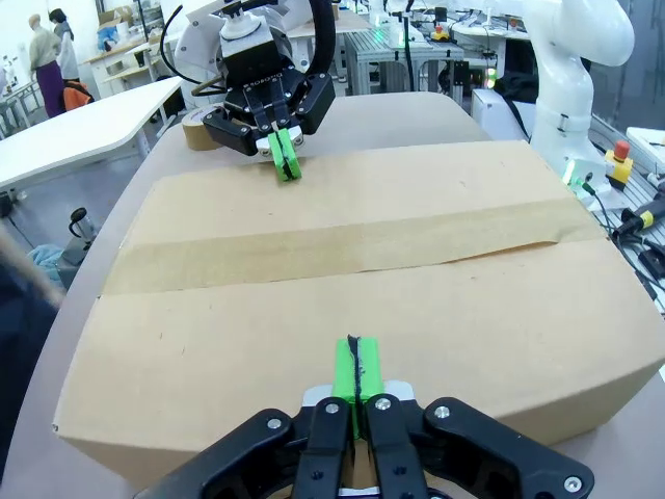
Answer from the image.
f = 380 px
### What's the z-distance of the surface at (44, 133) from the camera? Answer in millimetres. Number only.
981

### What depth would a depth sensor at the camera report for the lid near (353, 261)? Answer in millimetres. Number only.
208

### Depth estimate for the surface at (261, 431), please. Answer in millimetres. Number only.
91

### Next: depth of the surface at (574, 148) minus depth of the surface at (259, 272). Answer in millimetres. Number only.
354

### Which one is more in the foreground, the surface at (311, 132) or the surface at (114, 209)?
surface at (311, 132)

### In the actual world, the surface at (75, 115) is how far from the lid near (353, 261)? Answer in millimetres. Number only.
1333

